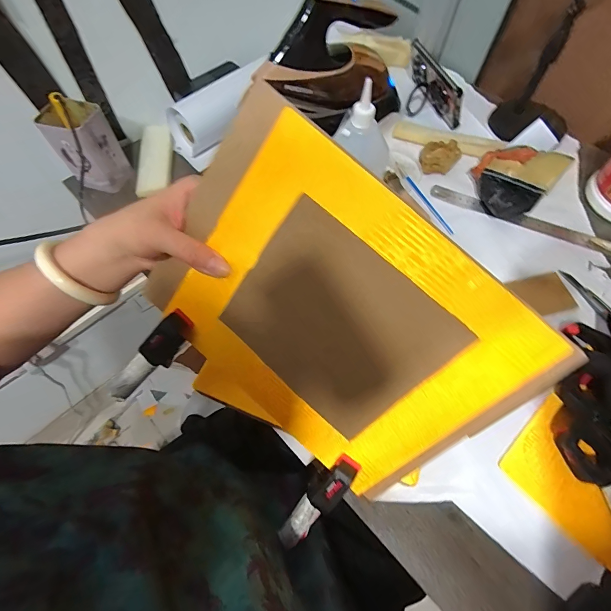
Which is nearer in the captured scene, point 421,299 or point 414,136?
point 421,299

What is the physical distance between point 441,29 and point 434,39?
0.020 meters

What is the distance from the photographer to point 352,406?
11.08 inches

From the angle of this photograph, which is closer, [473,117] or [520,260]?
[520,260]

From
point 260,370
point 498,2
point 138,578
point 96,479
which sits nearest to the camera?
point 138,578

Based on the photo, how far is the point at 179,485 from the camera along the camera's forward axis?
0.268m

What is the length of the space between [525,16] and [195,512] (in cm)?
89.4

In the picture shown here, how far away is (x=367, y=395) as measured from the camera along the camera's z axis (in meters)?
0.272

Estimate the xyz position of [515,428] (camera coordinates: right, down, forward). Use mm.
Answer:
(236, 138, 396)

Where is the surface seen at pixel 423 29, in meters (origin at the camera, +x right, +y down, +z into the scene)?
(0.236, -0.555, 0.711)

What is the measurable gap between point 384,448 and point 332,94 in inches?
19.88

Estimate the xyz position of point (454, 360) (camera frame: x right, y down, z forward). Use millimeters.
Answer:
(103, 38, 245)

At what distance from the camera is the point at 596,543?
34.7 centimetres

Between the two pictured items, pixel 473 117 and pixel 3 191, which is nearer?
pixel 3 191

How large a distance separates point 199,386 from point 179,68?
21.24 inches

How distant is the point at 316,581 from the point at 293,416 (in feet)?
0.453

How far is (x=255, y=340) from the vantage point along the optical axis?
30.1 centimetres

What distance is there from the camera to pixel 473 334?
237 millimetres

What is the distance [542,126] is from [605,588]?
0.587 meters

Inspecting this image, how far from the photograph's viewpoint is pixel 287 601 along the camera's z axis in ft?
0.724

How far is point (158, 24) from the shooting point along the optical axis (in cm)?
53.1

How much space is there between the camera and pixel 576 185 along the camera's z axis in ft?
1.838

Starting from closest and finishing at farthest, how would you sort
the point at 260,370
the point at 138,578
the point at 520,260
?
1. the point at 138,578
2. the point at 260,370
3. the point at 520,260
